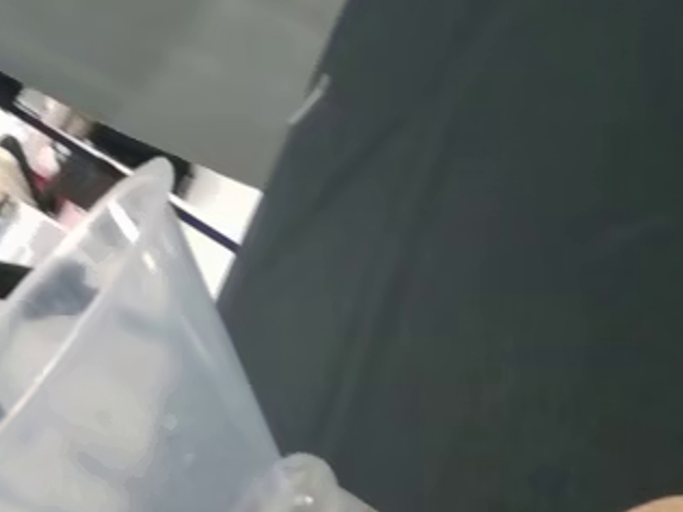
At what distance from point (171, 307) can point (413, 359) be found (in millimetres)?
282

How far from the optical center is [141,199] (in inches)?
6.45

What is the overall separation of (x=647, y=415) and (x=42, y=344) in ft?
0.481

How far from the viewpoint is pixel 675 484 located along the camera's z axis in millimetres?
258

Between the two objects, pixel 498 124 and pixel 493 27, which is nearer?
pixel 498 124

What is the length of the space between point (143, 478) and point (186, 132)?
6.768 feet

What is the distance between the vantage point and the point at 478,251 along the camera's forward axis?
43.1cm

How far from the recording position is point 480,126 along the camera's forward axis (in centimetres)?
50.7

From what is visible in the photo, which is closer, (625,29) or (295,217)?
(625,29)

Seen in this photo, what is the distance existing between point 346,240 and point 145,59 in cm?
156.2

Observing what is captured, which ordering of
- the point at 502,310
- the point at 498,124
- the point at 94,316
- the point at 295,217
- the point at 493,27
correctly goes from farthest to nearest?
the point at 295,217, the point at 493,27, the point at 498,124, the point at 502,310, the point at 94,316

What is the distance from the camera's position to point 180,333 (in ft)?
0.493

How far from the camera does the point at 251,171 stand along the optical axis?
221.9cm

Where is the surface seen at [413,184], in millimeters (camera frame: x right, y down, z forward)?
(29, -29, 541)

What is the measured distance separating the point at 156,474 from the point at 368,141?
50.6 centimetres

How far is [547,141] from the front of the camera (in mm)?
431

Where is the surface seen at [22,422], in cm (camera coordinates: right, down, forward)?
(-3.2, 1.7, 13.6)

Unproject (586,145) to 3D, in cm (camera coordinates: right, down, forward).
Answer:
(7.5, -3.4, 40.2)

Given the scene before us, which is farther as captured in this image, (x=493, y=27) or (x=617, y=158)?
(x=493, y=27)

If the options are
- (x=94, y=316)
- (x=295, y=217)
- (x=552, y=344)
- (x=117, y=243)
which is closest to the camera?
(x=94, y=316)

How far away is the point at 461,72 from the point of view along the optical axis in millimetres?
569

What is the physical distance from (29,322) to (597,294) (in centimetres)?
18.5

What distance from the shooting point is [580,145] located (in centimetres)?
40.5
